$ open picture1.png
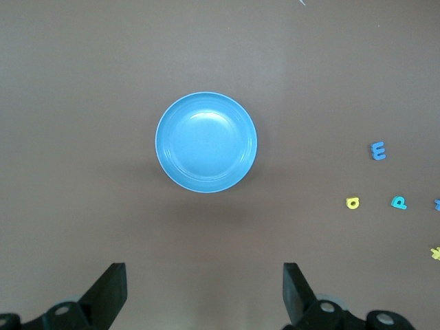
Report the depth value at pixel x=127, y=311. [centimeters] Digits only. 61.9
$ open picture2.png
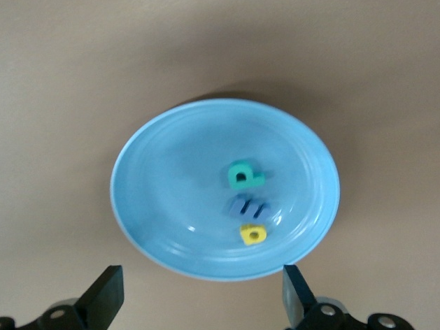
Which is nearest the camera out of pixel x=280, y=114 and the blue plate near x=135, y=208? pixel x=280, y=114
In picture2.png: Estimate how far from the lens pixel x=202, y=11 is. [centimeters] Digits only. 18.4
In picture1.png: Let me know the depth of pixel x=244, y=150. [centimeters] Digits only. 53.1
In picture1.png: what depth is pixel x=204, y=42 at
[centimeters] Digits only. 50.2
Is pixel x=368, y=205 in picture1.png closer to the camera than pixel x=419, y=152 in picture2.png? no
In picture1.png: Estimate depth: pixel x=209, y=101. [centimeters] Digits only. 51.3
